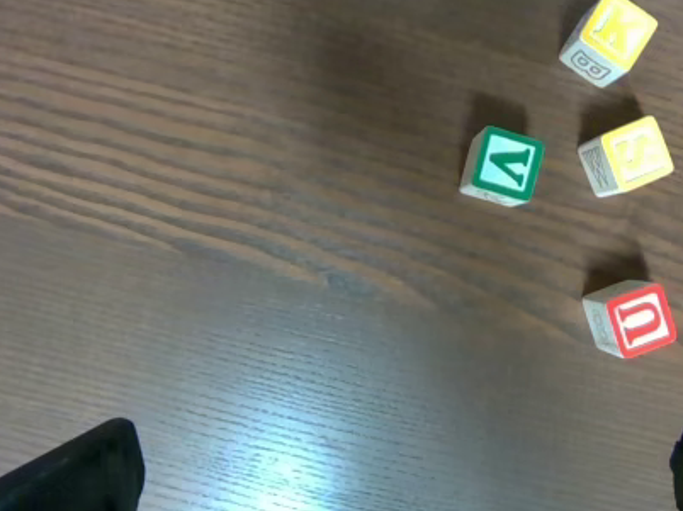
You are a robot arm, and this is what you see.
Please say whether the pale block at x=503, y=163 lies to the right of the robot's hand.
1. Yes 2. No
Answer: 1. Yes
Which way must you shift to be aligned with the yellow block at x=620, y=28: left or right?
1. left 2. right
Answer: 2. right
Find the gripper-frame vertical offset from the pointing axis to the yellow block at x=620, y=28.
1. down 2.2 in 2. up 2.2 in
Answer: 2. up 2.2 in
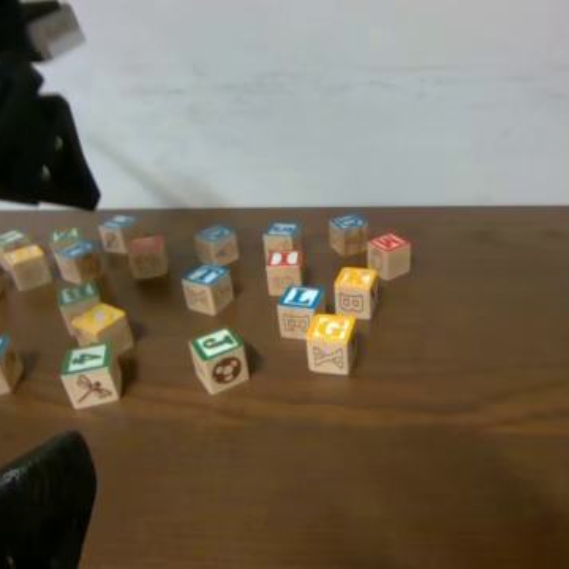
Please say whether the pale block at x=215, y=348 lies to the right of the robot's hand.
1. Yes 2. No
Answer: 2. No
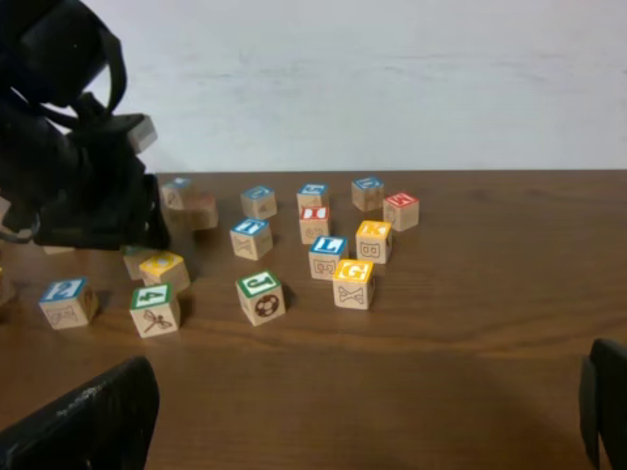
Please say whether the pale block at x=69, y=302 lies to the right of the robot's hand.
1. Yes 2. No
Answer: 2. No
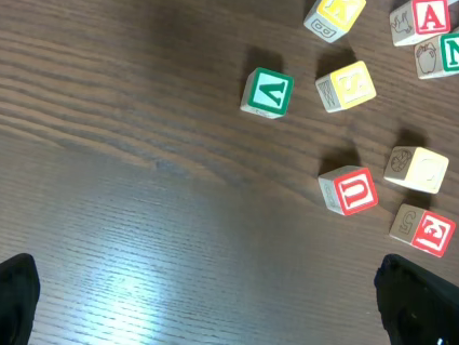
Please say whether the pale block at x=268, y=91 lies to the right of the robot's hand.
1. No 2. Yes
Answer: 2. Yes
